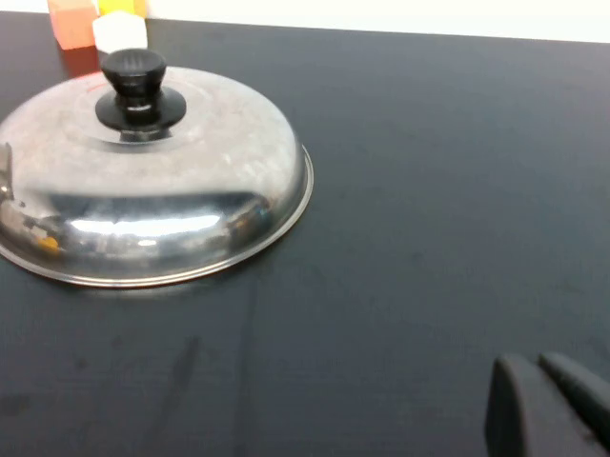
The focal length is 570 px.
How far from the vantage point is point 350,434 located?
0.260m

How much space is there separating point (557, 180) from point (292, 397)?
0.895ft

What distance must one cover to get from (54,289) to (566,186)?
350mm

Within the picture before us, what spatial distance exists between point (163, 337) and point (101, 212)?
7.7 centimetres

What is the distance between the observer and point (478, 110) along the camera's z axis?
0.501 m

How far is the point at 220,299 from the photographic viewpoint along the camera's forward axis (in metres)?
0.318

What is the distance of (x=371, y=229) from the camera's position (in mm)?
370

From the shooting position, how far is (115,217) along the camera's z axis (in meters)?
0.315

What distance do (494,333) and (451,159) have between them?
6.78 inches

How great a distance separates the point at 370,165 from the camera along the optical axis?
428 mm

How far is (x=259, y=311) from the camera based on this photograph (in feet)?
1.022

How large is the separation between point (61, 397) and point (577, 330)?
266mm

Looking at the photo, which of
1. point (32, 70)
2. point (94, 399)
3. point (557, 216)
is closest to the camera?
point (94, 399)

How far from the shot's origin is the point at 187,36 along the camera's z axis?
1.938ft

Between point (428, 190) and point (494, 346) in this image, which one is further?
point (428, 190)

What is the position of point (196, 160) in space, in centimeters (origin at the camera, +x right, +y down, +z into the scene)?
(-6.0, -4.5, 34.4)

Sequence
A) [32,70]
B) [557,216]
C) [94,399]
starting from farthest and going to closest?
1. [32,70]
2. [557,216]
3. [94,399]

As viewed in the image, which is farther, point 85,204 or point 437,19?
point 437,19

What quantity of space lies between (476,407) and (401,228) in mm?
133

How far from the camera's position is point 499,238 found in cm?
37.0

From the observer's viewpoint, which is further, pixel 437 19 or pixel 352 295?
pixel 437 19

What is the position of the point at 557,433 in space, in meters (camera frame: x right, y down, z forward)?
(0.038, 0.029, 0.084)

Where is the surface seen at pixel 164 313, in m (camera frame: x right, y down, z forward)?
(-0.071, 0.042, 0.308)
